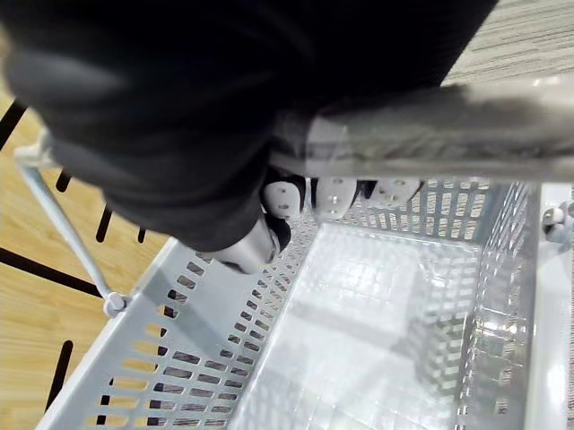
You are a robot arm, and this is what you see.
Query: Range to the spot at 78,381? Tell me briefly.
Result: 16.9 centimeters, roughly.
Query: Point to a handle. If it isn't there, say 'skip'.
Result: 431,134
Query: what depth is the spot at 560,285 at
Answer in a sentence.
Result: It's 11.6 centimeters away.
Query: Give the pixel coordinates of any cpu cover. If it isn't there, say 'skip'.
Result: skip
